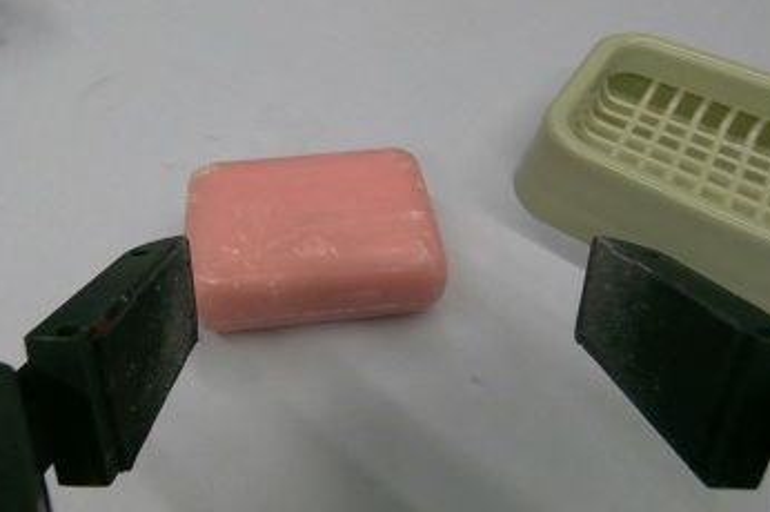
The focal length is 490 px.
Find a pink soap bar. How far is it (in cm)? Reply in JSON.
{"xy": [312, 230], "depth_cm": 14.2}
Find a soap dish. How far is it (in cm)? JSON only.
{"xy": [670, 163], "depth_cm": 17.3}
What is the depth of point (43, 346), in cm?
6.2
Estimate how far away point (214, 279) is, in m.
0.134
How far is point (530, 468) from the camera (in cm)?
13.1
